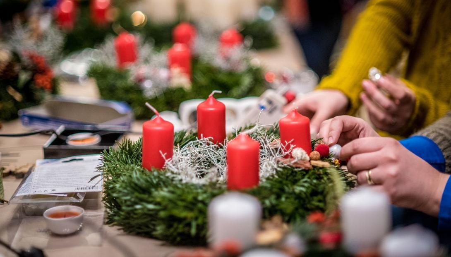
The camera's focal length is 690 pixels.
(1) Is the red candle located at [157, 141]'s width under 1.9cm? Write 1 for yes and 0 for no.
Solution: 0
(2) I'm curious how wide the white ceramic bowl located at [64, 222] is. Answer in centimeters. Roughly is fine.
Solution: 5cm.
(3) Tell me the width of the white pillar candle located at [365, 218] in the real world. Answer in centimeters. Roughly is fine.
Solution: 6cm.
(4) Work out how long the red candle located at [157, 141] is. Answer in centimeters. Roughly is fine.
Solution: 8cm.
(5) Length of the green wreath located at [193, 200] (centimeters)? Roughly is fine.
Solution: 34cm.
